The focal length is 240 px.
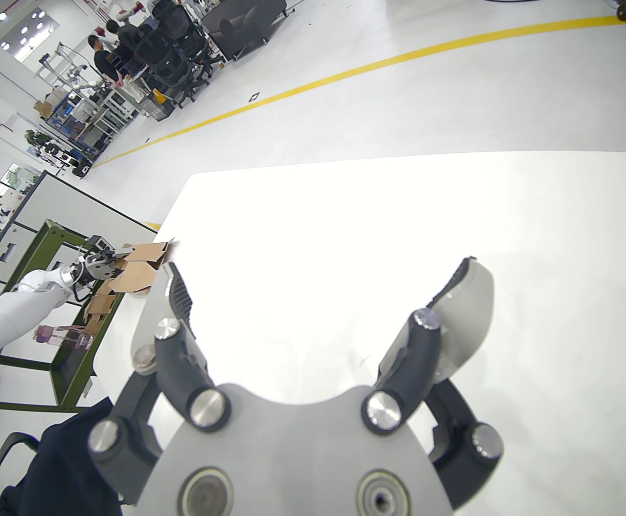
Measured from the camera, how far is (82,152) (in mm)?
4255

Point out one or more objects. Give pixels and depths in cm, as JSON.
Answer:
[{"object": "green cart", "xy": [58, 236], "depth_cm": 73.8}]

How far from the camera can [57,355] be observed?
885 millimetres

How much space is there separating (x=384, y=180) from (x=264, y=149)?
164.8 centimetres

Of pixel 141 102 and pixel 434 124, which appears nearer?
pixel 434 124

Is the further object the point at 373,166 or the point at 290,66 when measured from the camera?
the point at 290,66

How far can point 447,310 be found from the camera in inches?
2.97

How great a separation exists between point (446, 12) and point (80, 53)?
6.009 meters

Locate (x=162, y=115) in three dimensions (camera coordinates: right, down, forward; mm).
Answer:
(-2121, -2002, 3443)

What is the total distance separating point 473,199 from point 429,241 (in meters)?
0.077

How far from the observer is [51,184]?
1.270m

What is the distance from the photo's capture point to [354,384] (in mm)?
264

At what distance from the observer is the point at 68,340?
2.928ft

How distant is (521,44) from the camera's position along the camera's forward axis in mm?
1055

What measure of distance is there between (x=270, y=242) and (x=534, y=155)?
402 mm

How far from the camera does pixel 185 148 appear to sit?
2.649 m

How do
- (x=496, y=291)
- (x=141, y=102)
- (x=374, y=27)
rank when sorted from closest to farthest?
1. (x=496, y=291)
2. (x=374, y=27)
3. (x=141, y=102)

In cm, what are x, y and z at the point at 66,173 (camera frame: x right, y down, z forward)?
(-444.6, -139.9, 415.2)
